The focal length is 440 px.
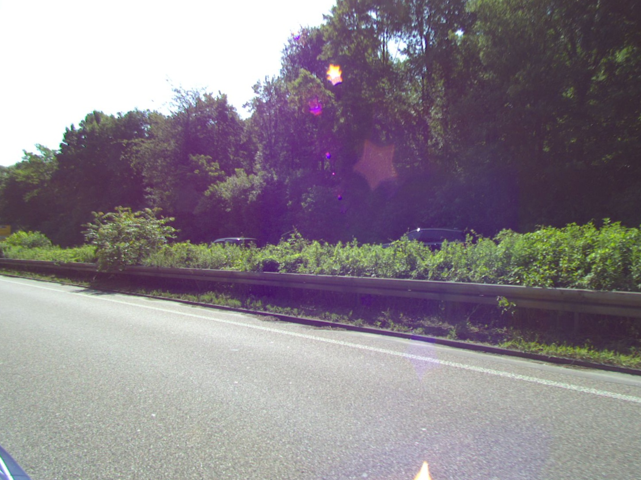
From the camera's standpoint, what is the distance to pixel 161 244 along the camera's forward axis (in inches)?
690

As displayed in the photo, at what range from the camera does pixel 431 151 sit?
27.0 m

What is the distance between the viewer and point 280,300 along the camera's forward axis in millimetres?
10395

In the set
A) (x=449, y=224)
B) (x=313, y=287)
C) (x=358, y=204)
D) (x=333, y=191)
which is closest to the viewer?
(x=313, y=287)

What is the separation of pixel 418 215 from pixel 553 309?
70.8 ft

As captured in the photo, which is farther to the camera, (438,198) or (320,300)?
(438,198)

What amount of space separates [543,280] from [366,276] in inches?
131

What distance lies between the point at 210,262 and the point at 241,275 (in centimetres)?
280

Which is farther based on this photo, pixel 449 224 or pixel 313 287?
pixel 449 224

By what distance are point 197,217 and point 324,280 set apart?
118ft

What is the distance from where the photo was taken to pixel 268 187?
121ft

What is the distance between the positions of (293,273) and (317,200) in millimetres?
21898

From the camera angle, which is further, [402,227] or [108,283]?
[402,227]

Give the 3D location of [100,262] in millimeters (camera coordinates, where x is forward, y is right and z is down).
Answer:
(15185, -7304, 721)

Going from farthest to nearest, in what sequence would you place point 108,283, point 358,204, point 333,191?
point 333,191 > point 358,204 > point 108,283

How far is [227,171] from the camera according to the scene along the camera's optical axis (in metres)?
58.7

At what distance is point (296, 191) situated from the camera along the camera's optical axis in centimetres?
3572

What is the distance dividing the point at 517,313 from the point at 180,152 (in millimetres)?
50615

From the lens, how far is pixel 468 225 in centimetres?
2470

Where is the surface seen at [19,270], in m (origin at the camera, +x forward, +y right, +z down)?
(26.86, -17.48, 1.71)

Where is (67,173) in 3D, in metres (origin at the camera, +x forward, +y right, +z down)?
(71.93, -39.67, -10.15)

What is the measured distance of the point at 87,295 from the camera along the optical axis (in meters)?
14.9

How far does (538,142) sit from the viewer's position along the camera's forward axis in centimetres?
1977
